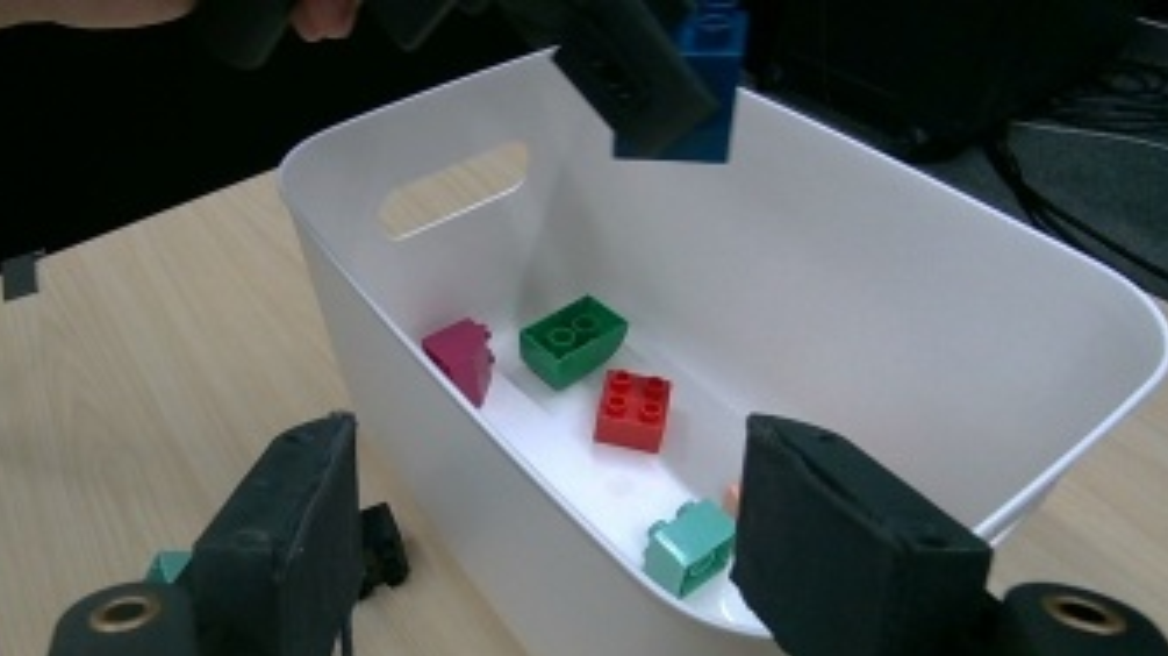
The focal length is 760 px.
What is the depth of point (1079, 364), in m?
0.23
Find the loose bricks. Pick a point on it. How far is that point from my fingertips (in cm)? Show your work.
Where the fingertips would meet: at (543, 462), depth ≈ 11.2 cm
Loose bricks: at (625, 410), depth ≈ 35.8 cm
Forward = object depth - fingertip depth = 35.8 - 11.2 = 24.6 cm
Right of the fingertips ≈ 5.8 cm
Down from the fingertips ≈ -1.0 cm
Straight-line distance = √(forward² + right² + down²) = √(24.6² + 5.8² + (-1.0)²) = 25.3 cm
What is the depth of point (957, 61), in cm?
147.9
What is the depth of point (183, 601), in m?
0.07
